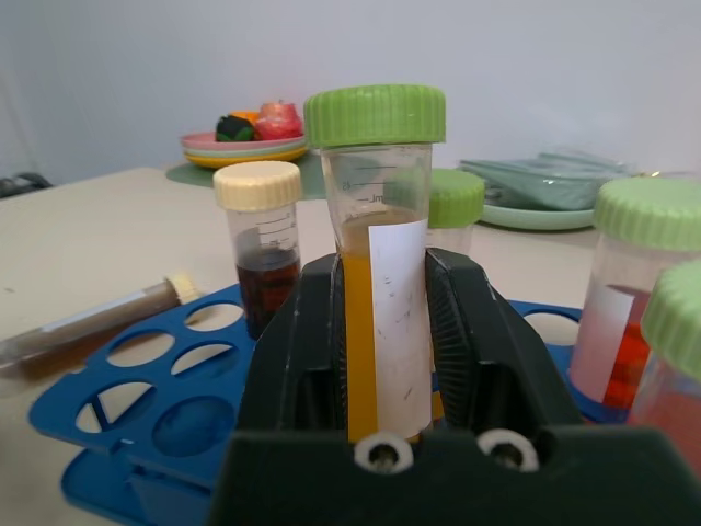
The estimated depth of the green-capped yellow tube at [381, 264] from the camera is ten centimetres.
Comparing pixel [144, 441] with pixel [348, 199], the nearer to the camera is pixel [348, 199].
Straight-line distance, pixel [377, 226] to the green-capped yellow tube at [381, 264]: one centimetre.
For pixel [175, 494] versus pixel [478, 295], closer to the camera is pixel [478, 295].
